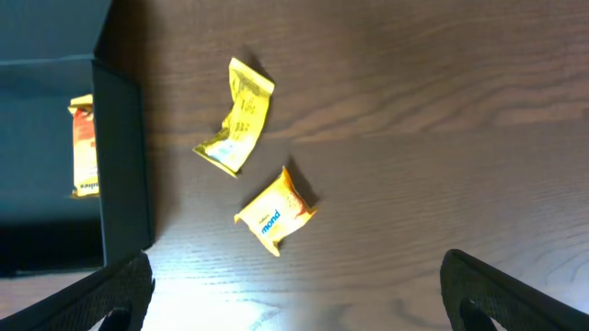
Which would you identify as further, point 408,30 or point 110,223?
point 408,30

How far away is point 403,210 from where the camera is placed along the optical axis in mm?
328

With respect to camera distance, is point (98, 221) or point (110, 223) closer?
point (110, 223)

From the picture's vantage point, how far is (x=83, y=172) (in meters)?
0.296

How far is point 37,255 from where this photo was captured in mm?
324

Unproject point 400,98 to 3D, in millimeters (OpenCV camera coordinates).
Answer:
(121, -72, 331)

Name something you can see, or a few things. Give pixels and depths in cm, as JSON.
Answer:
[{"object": "yellow packet", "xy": [237, 117], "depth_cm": 29.3}, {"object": "orange packet", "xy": [275, 211], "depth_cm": 30.1}]

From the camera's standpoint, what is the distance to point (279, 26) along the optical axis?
0.332 meters

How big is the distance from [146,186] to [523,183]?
417 millimetres

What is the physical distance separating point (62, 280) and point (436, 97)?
18.18 inches

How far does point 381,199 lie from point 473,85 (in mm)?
164

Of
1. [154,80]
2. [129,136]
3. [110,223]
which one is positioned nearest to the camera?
[110,223]

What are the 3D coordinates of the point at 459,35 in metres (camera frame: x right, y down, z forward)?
(0.188, -0.145, 0.332)

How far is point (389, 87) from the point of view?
13.02 inches

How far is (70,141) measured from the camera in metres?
0.328

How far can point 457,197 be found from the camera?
1.078 ft

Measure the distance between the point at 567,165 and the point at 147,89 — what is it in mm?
475

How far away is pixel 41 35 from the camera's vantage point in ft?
0.863
